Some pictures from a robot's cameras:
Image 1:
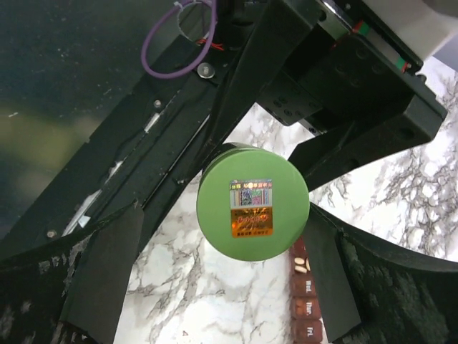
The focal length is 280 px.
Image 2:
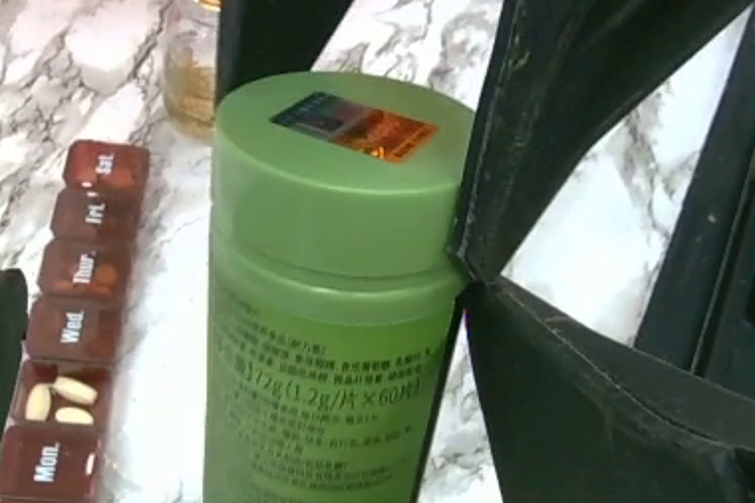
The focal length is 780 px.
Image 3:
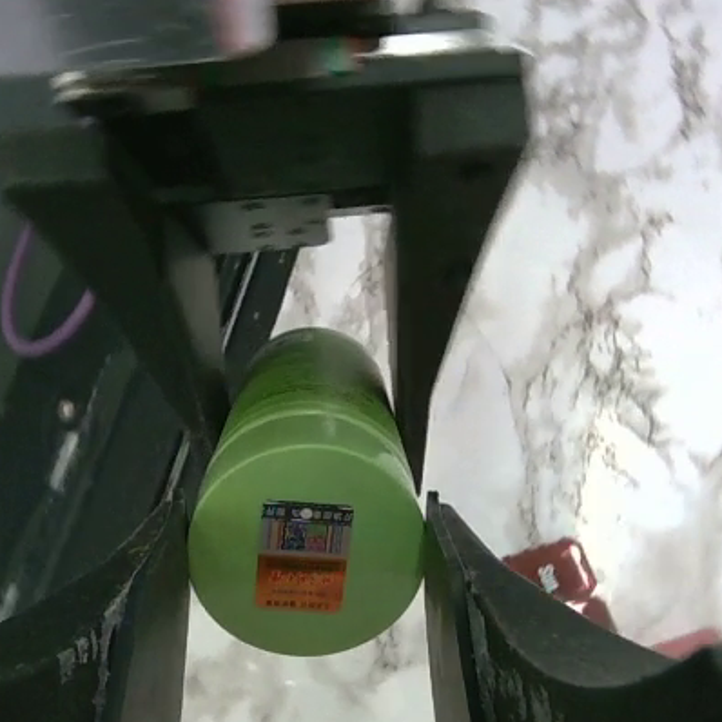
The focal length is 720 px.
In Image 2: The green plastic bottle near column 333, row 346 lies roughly 1.0 in from the fingertips.
